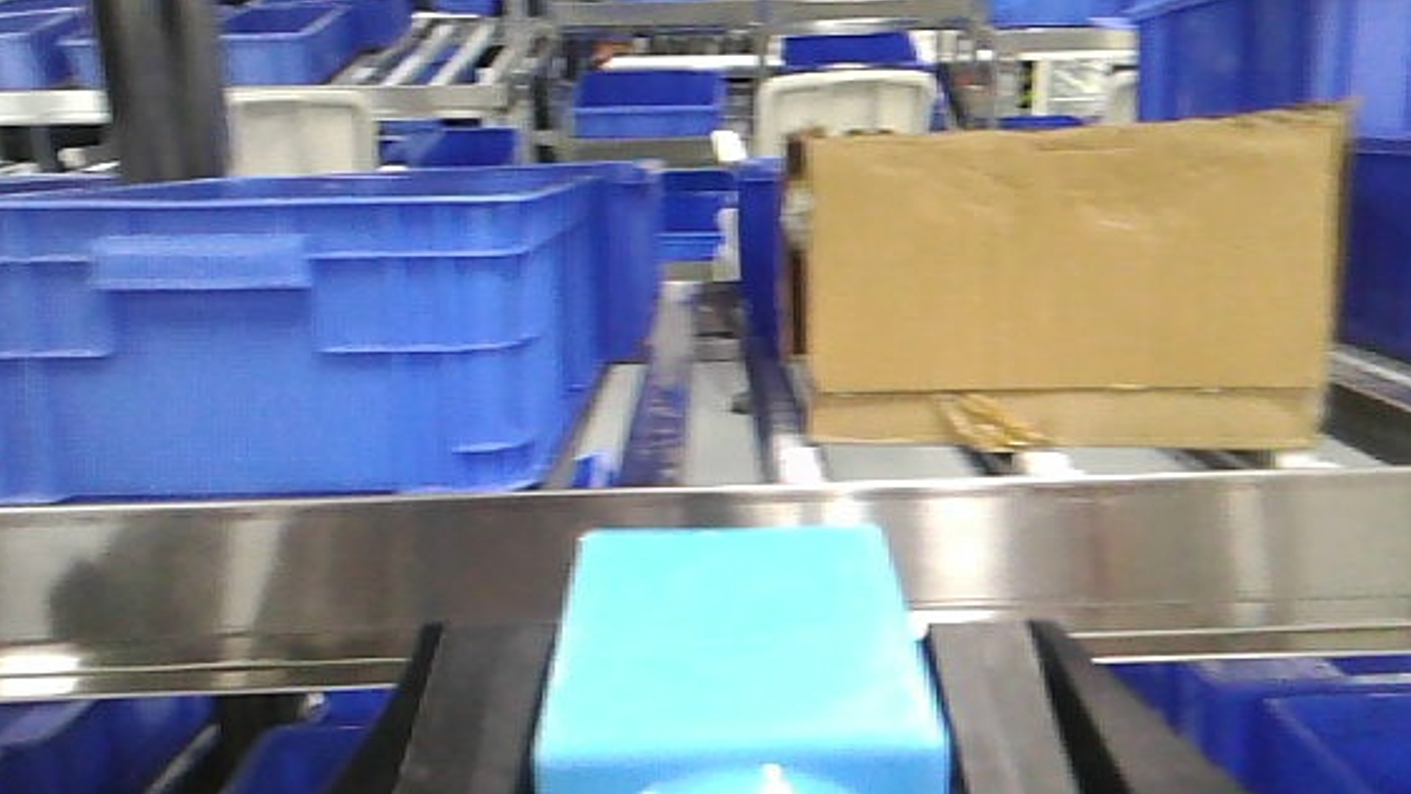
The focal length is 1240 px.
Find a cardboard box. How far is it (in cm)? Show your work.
Pixel: (1121, 285)
Edge pixels: (809, 278), (1334, 278)
Apparent size = 1334 - 809 = 525 px
Real size ≈ 29.8 cm
Depth = focal length * real size / apparent size = 1240 * 29.8 / 525 = 70.4 cm
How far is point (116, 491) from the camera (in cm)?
66.5
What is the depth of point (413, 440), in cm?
65.9
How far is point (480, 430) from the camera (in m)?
0.66
